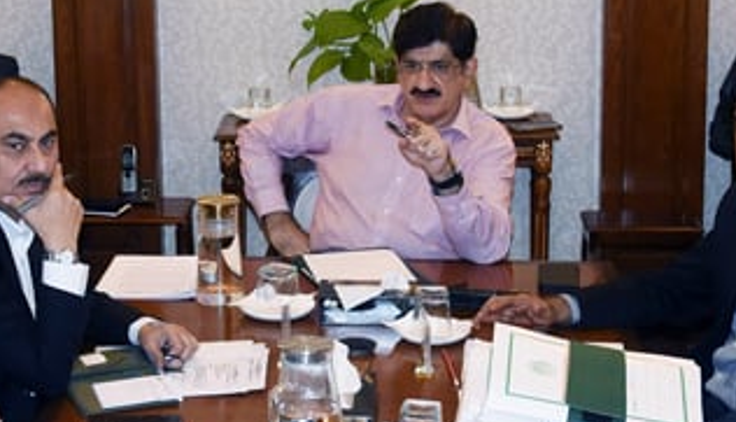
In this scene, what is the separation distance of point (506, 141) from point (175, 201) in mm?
2013

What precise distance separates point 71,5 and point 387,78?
3.98 feet

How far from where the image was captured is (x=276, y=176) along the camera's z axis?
193 inches

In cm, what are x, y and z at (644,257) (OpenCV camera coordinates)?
(100, 17, 630)

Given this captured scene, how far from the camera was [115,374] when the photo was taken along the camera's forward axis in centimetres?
344

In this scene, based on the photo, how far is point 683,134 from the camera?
21.0ft

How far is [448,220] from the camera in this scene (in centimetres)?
432

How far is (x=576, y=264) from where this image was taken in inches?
166

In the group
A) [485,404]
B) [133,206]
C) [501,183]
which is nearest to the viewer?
[485,404]

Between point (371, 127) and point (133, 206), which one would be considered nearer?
point (371, 127)

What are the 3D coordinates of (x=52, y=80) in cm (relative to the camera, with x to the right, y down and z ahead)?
(-119, -49, 657)

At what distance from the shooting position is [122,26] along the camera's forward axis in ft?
20.9

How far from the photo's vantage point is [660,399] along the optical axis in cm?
316

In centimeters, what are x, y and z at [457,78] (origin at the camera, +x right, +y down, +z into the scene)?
(24, -35, 459)

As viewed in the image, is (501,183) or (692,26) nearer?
(501,183)

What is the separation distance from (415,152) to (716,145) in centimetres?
148

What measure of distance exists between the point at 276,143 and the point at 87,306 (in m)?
1.51

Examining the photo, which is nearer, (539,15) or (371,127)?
(371,127)

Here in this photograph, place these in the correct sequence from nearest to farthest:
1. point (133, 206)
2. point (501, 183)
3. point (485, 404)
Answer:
1. point (485, 404)
2. point (501, 183)
3. point (133, 206)

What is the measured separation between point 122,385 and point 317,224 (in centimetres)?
156

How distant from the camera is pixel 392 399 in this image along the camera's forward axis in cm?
324

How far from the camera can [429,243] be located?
4575mm

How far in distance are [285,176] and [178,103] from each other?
966 millimetres
